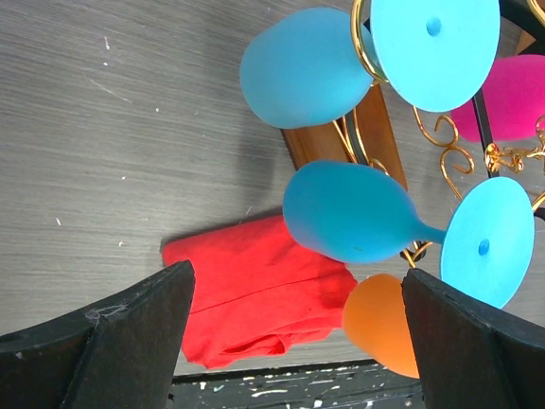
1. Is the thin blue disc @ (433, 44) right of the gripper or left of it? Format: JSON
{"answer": "right"}
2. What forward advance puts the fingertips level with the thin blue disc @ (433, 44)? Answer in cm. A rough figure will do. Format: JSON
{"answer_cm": 9}
